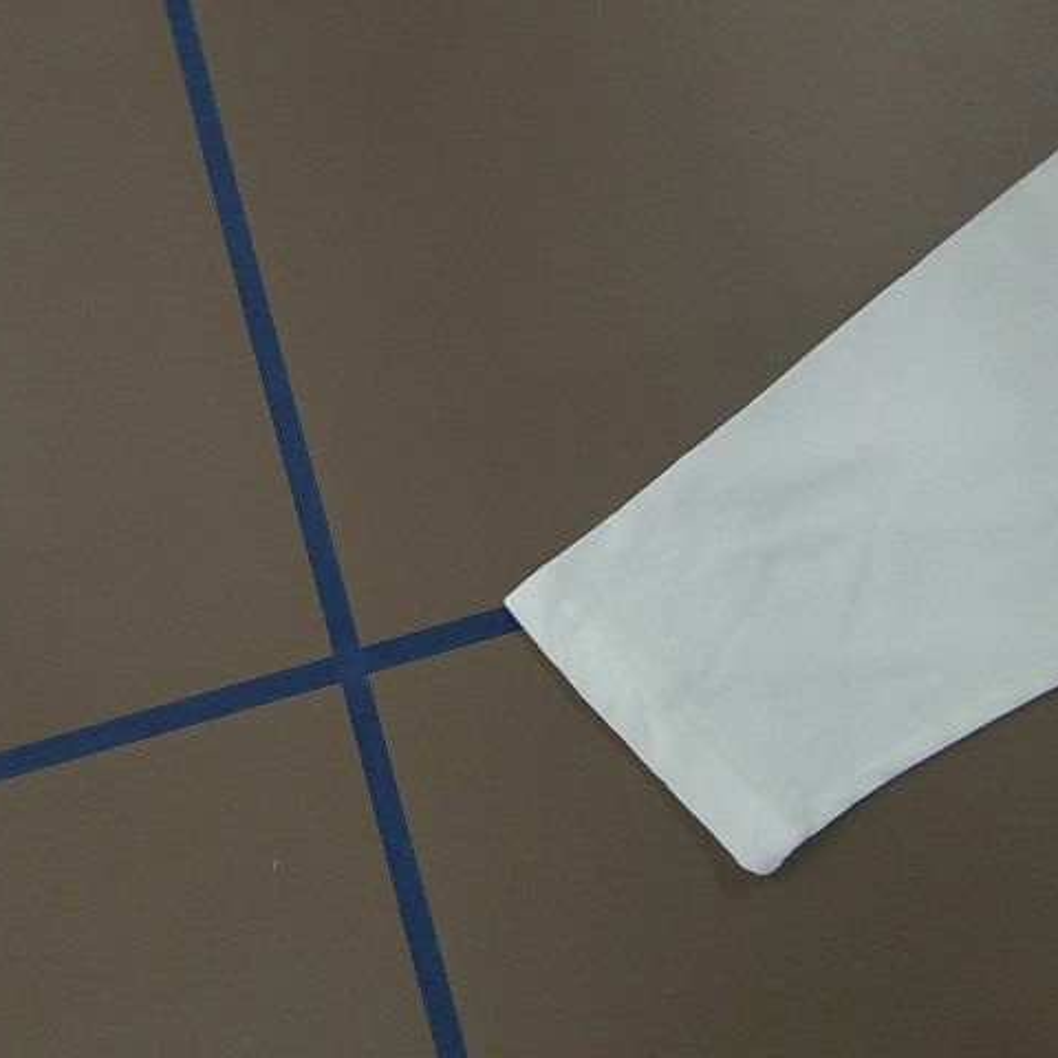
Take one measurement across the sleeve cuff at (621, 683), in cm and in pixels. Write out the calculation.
Actual span ~ 12.8 cm
Edges: (528, 583), (784, 856)
Span in pixels = sqrt((784 - 528)**2 + (856 - 583)**2) = 374 px
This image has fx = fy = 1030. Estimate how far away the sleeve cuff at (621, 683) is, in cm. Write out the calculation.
Depth = focal length * actual span / span in pixels = 1030 * 12.8 / 374 = 35.3 cm
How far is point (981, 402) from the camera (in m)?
0.38
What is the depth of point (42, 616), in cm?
37.0
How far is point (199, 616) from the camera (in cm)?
36.9
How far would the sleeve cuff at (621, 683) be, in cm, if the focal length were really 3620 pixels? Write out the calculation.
Depth = focal length * actual span / span in pixels = 3620 * 12.8 / 374 = 123.9 cm
